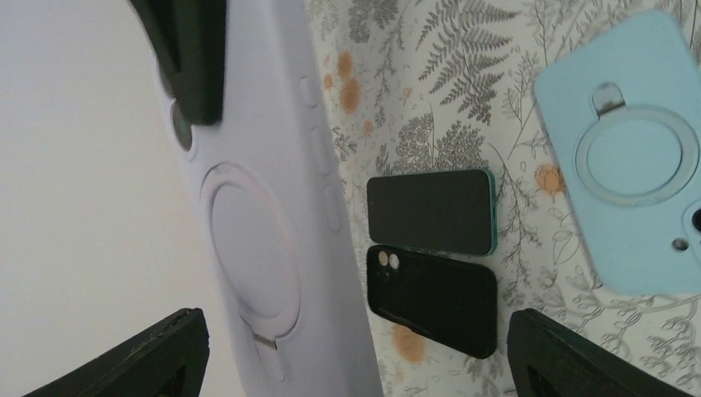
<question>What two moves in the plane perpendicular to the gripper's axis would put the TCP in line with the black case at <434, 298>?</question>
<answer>7.1 cm to the right, then 15.1 cm down</answer>
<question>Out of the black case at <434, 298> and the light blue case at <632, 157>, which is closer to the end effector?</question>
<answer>the light blue case</answer>
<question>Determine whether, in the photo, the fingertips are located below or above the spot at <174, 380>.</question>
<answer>above</answer>
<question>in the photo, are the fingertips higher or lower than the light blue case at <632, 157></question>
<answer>lower</answer>
